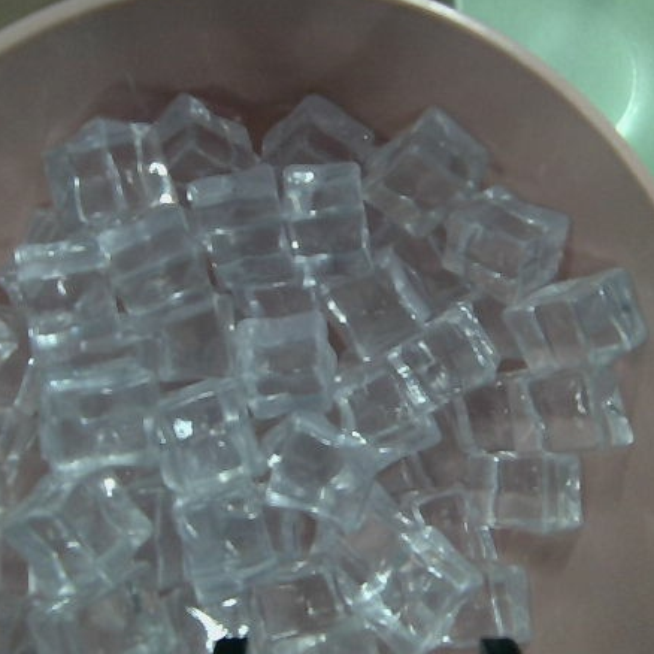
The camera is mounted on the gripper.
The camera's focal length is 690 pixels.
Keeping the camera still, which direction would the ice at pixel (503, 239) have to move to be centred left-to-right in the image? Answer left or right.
left

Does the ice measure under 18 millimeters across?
no

